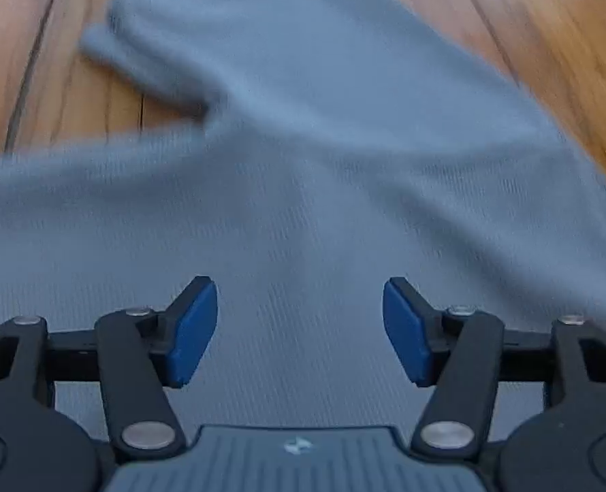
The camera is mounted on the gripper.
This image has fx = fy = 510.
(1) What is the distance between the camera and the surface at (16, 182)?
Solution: It's 213 millimetres away.
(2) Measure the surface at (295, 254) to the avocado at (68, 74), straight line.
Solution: I don't see the avocado anywhere in the frame.
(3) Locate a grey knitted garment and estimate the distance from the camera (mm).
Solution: (289, 130), 266 millimetres
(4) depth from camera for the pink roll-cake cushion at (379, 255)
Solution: I'd need a view that shows the pink roll-cake cushion, and this one doesn't.
